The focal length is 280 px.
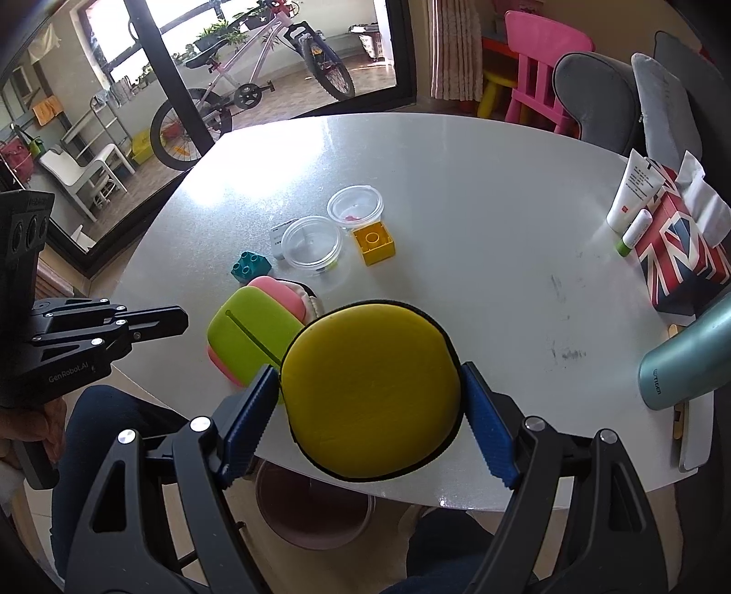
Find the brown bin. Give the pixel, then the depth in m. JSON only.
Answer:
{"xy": [315, 517], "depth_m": 0.471}

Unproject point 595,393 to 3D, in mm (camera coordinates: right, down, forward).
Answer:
(204, 87, 177)

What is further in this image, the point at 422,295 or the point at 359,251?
the point at 359,251

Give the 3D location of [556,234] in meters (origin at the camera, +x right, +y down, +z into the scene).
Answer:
(0.215, -0.069, 0.259)

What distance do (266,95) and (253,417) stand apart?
5.602 ft

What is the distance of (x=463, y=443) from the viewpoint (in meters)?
0.186

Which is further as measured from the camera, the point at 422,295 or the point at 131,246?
the point at 131,246

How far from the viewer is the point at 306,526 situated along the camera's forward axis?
1.342ft

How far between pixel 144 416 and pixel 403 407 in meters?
0.389

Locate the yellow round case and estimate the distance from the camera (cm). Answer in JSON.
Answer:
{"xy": [370, 393], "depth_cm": 9.8}

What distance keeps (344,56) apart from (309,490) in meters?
3.040

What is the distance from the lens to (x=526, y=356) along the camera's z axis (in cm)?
20.9

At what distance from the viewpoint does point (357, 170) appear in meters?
0.355

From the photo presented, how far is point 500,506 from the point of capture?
0.154 m

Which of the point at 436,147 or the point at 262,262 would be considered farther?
the point at 436,147

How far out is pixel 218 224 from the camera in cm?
35.5

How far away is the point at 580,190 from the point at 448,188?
200 millimetres

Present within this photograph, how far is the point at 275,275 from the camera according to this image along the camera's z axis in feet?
0.956

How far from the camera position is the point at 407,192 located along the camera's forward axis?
31.9 cm
